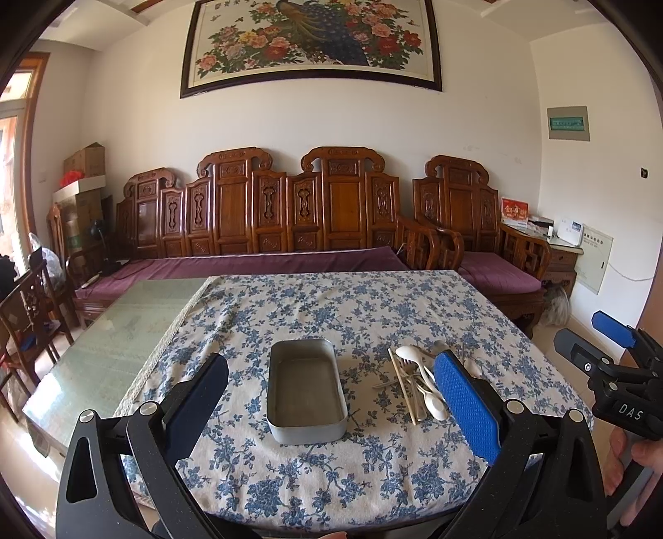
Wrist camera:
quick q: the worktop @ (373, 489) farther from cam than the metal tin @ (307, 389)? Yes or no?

no

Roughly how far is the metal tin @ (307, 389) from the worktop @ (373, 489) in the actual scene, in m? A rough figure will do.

Estimated: 0.23 m.

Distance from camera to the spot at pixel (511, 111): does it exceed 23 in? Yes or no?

yes

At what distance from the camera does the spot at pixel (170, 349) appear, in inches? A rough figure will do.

That's 21 in.

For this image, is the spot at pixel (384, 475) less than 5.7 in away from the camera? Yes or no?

no

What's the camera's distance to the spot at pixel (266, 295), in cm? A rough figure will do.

About 79 cm.

